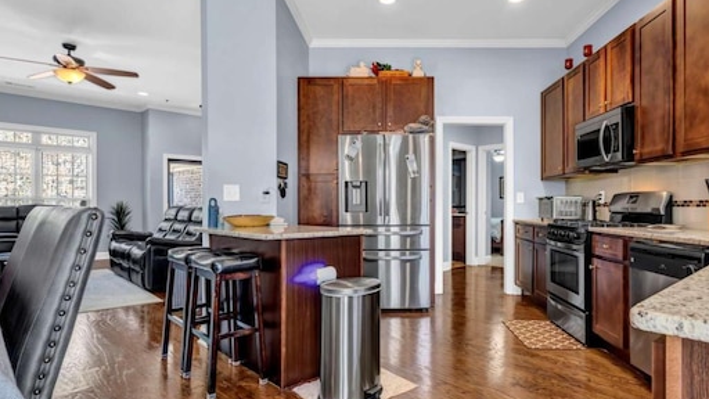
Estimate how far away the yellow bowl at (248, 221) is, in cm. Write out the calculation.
Endpoints: (223, 220), (272, 220)
Actual size ≈ 32.8 cm
Size in pixels = 272 − 223 = 49 px
Focal length ≈ 410 px
Distance from the camera = focal length × actual size ÷ size in pixels = 410 × 32.8 ÷ 49 = 274.4 cm
